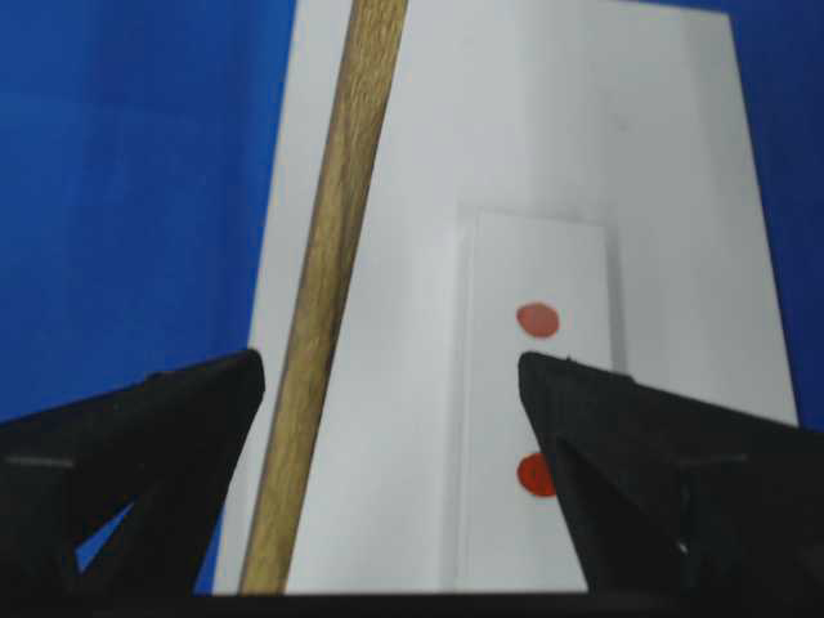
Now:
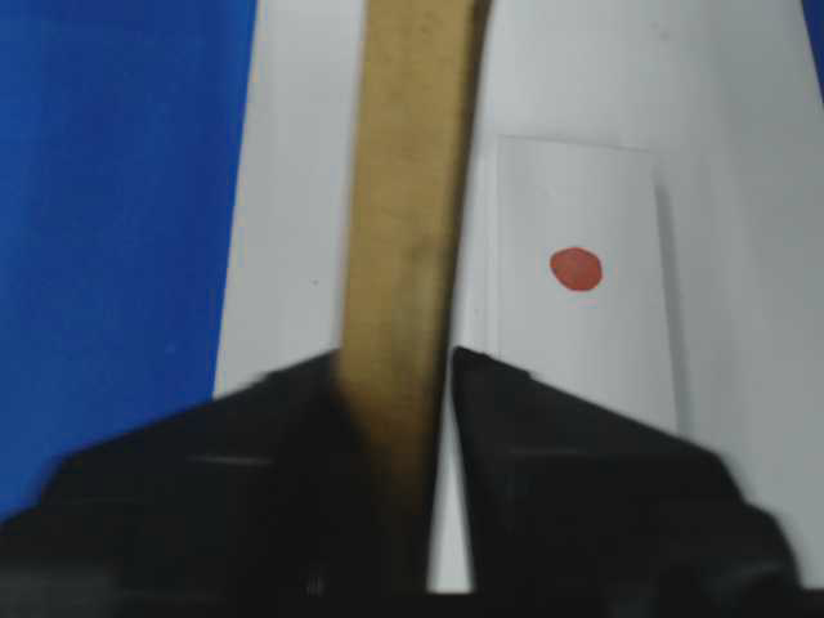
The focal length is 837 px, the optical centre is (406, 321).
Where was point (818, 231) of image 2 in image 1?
[747, 291]
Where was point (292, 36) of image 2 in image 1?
[311, 125]
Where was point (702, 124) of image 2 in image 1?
[651, 201]
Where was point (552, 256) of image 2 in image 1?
[519, 309]
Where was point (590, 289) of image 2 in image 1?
[549, 335]
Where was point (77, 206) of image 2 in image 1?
[133, 263]
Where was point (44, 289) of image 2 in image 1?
[105, 330]
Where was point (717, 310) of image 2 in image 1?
[659, 356]
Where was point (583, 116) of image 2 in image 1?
[552, 193]
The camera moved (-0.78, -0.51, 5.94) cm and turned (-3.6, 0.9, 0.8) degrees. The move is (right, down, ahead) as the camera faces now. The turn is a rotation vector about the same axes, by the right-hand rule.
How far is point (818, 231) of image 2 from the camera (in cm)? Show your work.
In image 1: (747, 291)
Lens distortion: small
Corrected for the turn = (747, 291) rotated by (3.6, -0.9, -0.8) degrees = (732, 234)
Parallax in x = 732 − 818 = -86 px
Pixels from centre = 732 − 406 = 326 px
Depth = (focal length × move right − pixels from centre × move ahead) ÷ parallax = (837 × (-0.78) − 326 × 5.94) ÷ (-86) = (-652.86 − 1936.44) ÷ (-86) = -2589.3 ÷ (-86) = 30.1 cm
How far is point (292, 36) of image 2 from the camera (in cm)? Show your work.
In image 1: (311, 125)
Lens distortion: small
Corrected for the turn = (311, 125) rotated by (3.6, -0.9, -0.8) degrees = (293, 70)
Parallax in y = 70 − 36 = 34 px
Pixels from centre = 70 − 321 = -251 px
Depth = (focal length × move down − pixels from centre × move ahead) ÷ parallax = (837 × (-0.51) − (-251) × 5.94) ÷ 34 = (-426.87 − (-1490.94)) ÷ 34 = 1064.07 ÷ 34 = 31.3 cm
